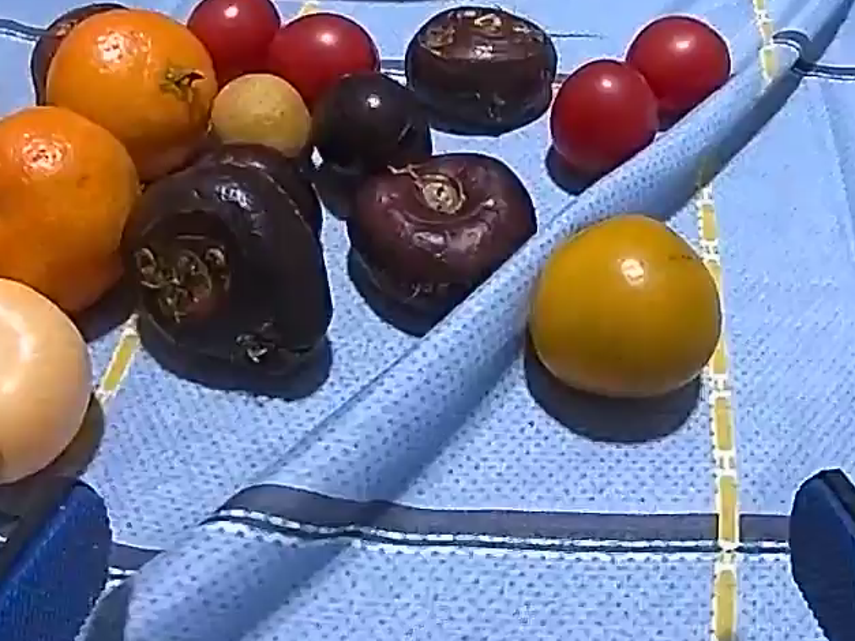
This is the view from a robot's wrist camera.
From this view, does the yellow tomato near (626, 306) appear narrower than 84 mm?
yes
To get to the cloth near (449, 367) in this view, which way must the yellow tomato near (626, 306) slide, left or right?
left
